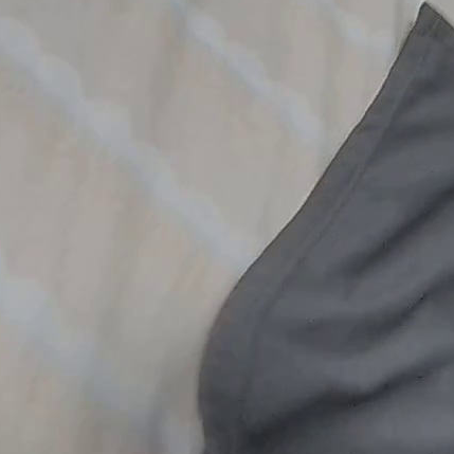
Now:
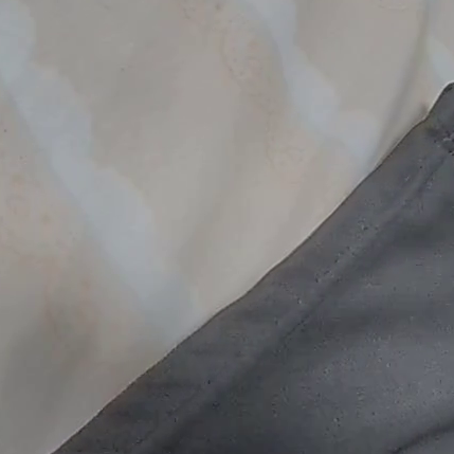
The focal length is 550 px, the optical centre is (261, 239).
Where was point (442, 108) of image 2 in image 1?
[422, 19]
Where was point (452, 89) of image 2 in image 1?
[424, 6]
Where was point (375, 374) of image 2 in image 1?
[431, 155]
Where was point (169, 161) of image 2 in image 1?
[305, 75]
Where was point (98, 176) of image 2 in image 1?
[278, 88]
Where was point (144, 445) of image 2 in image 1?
[341, 196]
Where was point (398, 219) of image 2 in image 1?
[418, 81]
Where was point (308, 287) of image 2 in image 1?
[386, 118]
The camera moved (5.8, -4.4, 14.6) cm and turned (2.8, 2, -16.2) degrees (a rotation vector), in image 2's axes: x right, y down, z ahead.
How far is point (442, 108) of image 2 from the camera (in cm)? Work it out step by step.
Same point in image 1: (422, 19)
Lens distortion: too large to triangulate
Depth by eye ≈ 18.9 cm
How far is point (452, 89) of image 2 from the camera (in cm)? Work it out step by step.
Same point in image 1: (424, 6)
Lens distortion: too large to triangulate
Depth by eye ≈ 19.5 cm
